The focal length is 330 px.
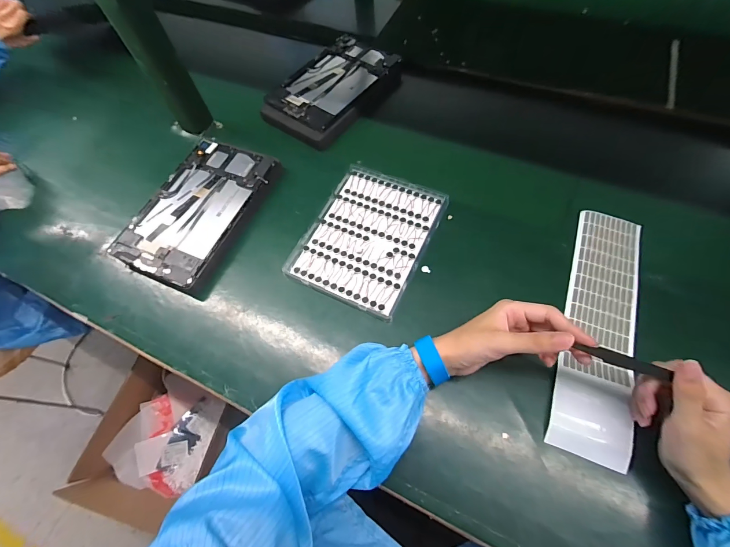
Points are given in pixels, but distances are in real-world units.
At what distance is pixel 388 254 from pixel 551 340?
235 millimetres

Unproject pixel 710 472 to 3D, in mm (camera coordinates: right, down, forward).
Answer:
(295, 170, 285)

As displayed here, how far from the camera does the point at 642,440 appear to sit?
34.1 centimetres

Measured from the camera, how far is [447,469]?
358 millimetres

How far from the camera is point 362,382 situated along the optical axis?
13.08 inches

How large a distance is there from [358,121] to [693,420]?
1.997ft

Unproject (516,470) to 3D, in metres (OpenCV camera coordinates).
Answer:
(0.161, 0.211, 0.356)

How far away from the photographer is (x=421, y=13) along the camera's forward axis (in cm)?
70.5

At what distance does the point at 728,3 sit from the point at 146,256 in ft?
4.075

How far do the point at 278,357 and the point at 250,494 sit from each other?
0.156 metres

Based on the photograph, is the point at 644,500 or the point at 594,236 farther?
the point at 594,236

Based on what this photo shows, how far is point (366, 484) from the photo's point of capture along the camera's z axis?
0.342m

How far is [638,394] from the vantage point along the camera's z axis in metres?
0.327

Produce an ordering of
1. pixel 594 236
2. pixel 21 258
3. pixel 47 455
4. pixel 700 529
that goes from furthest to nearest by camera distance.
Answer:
pixel 47 455 > pixel 21 258 > pixel 594 236 > pixel 700 529

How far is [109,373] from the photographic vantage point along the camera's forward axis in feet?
3.724

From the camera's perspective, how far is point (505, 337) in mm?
321

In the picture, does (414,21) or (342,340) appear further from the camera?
(414,21)

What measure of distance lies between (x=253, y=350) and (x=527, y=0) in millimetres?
909

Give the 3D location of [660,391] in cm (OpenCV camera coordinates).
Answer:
(27.4, 11.0, 31.0)

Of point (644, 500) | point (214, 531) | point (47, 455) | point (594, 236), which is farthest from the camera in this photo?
point (47, 455)

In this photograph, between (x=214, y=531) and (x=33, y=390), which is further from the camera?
(x=33, y=390)

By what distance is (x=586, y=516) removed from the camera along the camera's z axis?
0.333 metres
